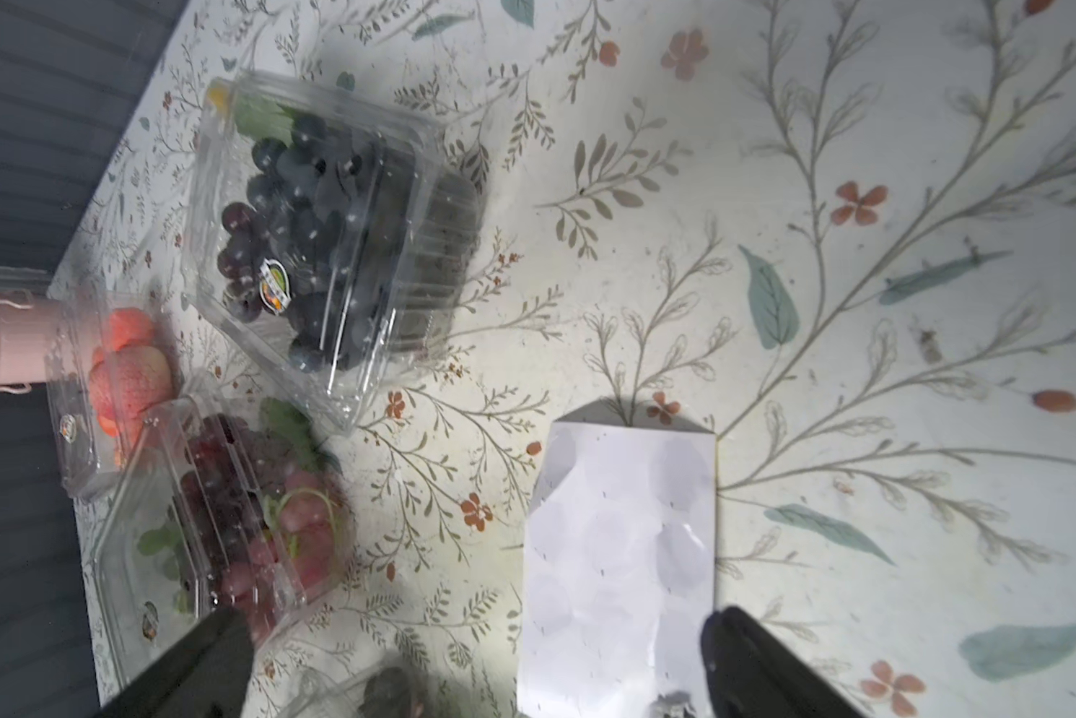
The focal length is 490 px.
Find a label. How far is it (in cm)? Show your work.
Location: (272, 273)
Edge pixels: (270, 259), (278, 313)
Size in pixels = sqrt((278 - 270)**2 + (313 - 259)**2) = 55 px
Actual size ~ 2.4 cm
Depth = focal length * actual size / size in pixels = 490 * 2.4 / 55 = 21.4 cm
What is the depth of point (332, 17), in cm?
30.4
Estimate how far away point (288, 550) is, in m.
0.27
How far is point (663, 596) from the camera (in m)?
0.18
